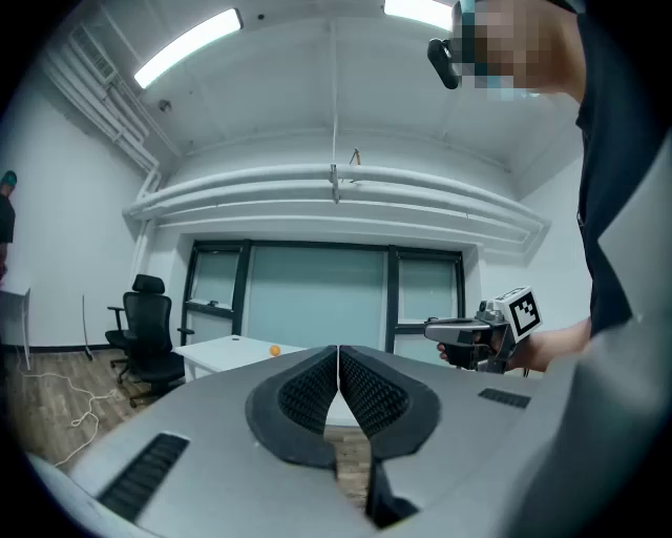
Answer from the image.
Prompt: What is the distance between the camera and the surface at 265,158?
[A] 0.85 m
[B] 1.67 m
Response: [B]

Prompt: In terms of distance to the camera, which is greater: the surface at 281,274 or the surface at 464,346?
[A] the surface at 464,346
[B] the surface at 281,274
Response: [B]

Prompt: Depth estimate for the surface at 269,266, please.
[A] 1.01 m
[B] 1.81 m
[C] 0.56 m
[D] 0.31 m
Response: [B]

